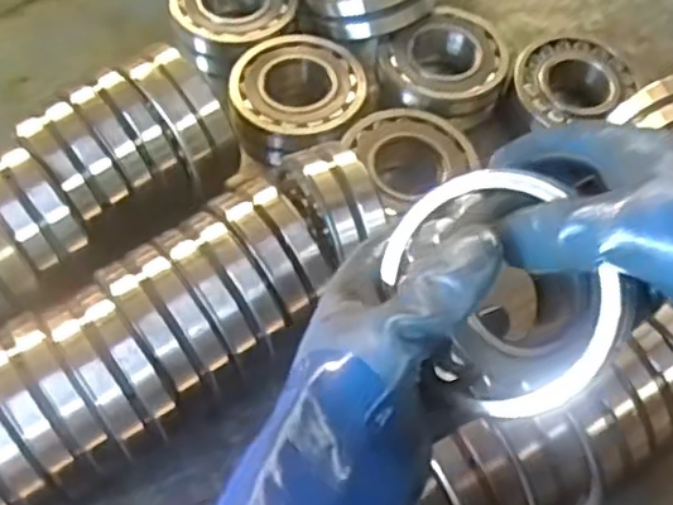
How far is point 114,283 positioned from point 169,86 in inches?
6.57

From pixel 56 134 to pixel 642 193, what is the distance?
0.410m

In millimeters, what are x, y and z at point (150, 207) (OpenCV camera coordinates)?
(-138, -33, 618)

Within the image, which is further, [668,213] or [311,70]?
[311,70]

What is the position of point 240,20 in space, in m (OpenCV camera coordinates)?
(-0.088, -0.214, 0.765)

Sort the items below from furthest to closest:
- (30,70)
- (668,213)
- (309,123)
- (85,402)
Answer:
(30,70)
(309,123)
(85,402)
(668,213)

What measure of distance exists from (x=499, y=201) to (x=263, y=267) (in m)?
0.198

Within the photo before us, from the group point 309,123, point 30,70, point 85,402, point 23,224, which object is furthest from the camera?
point 30,70

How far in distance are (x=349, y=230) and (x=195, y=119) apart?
0.489ft

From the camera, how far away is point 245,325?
1.739 ft

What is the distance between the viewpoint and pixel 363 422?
12.90 inches

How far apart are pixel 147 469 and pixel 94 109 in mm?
257

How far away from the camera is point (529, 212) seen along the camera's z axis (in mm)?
373

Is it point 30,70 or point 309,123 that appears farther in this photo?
point 30,70

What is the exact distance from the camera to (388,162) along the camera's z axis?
696mm

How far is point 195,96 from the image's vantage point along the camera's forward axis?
1.998 ft

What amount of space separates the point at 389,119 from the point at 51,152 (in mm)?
276

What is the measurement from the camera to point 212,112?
616mm

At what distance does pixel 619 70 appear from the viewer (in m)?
0.752

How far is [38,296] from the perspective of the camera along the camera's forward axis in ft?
1.884

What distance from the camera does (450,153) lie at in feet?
2.250

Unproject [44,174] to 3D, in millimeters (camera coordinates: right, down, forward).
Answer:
(-198, -53, 566)

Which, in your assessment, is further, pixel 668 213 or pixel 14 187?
pixel 14 187
